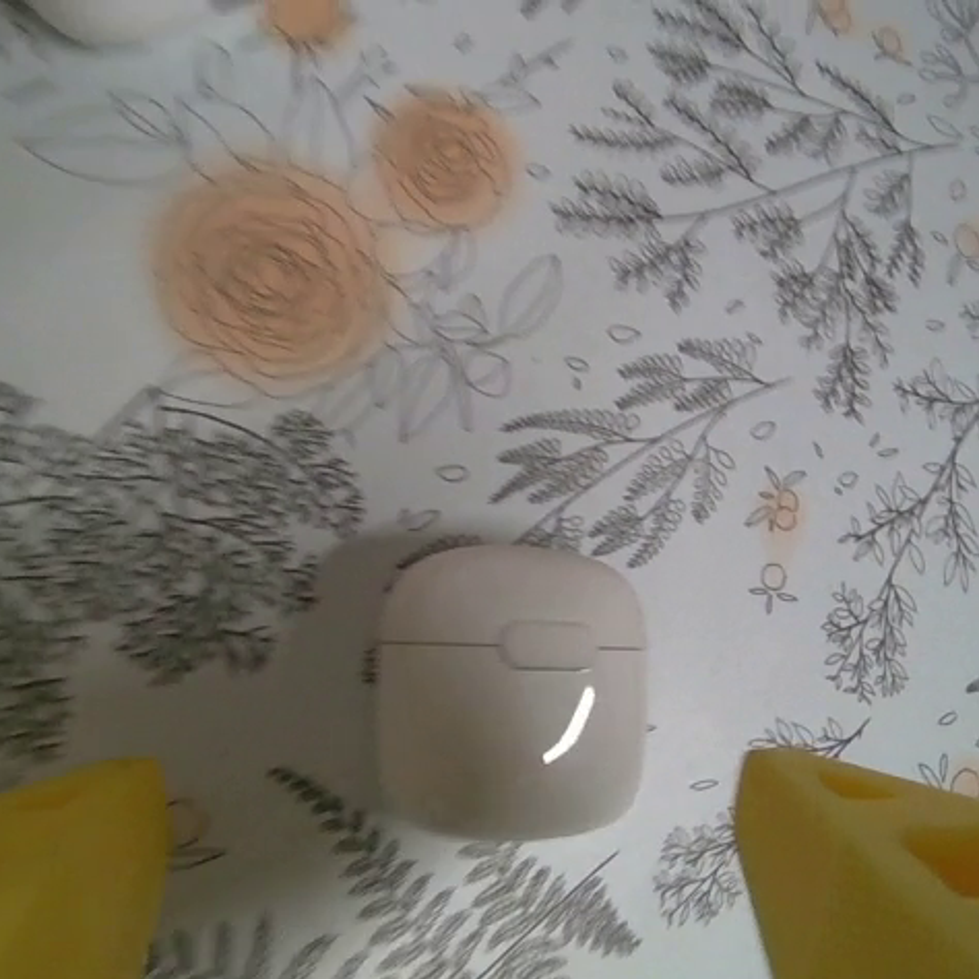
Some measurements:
1. If a person carried the worktop at [843, 248] to the shut white charging case at [509, 692], would they be moving it farther from the camera or closer to the camera?
[A] farther
[B] closer
B
2. To get to the shut white charging case at [509, 692] in this view, which way must the worktop at [843, 248] slide, left or right?
[A] right
[B] left
B
3. Would the shut white charging case at [509, 692] be too wide to fit between fingers spread 3 in apart?
[A] No
[B] Yes
A
4. Tell me if the worktop at [843, 248] is up or down from the shut white charging case at [509, 692] in this photo.
[A] down
[B] up
B
